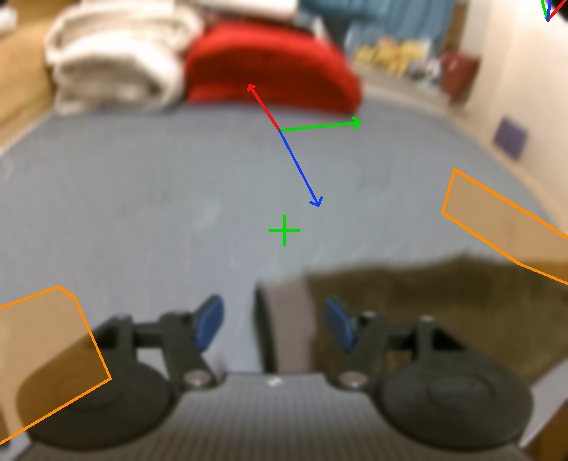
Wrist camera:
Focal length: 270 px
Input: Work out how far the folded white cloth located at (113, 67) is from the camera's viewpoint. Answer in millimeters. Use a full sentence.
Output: The distance between the lens and the folded white cloth located at (113, 67) is 573 mm.
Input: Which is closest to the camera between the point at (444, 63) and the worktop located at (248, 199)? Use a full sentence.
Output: Looking at the point at (444, 63) and the worktop located at (248, 199), what sits nearer the lens is the worktop located at (248, 199).
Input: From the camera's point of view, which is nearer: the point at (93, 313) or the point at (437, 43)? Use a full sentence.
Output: Of the point at (93, 313) and the point at (437, 43), the camera is closer to the point at (93, 313).
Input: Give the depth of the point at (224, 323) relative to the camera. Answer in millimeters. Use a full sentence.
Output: The depth of the point at (224, 323) is 271 mm.
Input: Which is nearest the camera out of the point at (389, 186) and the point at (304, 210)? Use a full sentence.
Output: Looking at the point at (389, 186) and the point at (304, 210), the camera sits closer to the point at (304, 210).
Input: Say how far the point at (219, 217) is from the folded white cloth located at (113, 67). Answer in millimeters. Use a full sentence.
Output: Going straight from the point at (219, 217) to the folded white cloth located at (113, 67) covers 673 mm.
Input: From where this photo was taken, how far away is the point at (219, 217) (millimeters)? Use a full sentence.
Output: The point at (219, 217) sits 388 mm from the camera.
